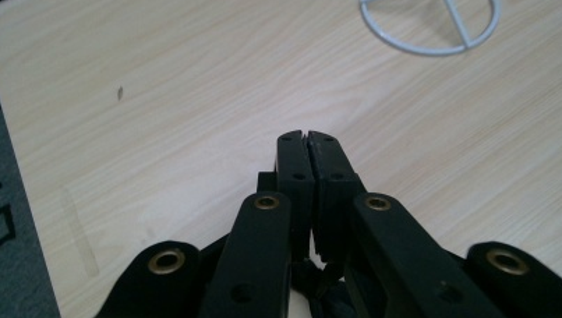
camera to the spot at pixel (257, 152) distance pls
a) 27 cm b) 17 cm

a

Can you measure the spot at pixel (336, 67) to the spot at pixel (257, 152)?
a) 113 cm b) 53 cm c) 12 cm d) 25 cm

c

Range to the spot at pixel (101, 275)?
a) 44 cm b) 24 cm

b

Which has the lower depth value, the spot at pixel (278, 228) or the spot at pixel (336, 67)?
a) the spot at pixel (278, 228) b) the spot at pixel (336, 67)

a

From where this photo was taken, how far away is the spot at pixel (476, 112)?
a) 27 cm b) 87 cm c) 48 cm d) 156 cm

a

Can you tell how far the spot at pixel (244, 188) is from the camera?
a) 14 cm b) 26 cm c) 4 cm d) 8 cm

b

